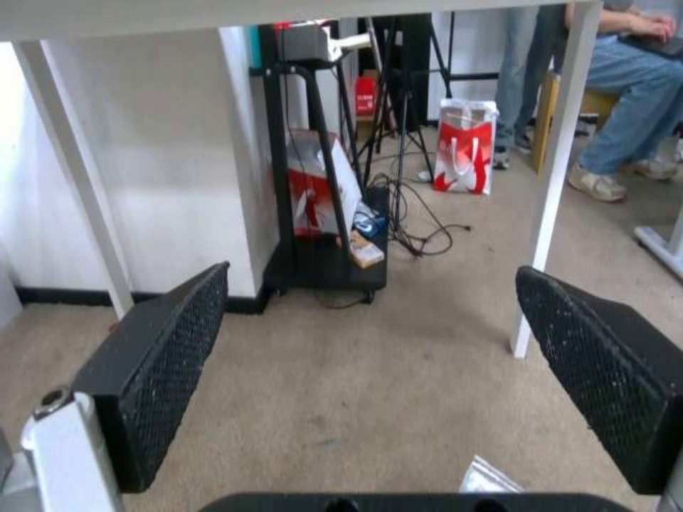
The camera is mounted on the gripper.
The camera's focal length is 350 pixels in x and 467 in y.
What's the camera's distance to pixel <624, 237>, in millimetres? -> 1370
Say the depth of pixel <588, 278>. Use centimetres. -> 118.9
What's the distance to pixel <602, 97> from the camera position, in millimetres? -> 1679
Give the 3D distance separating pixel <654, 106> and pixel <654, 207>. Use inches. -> 13.3
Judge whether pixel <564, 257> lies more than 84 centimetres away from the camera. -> Yes
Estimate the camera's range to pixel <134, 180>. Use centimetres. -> 102.0
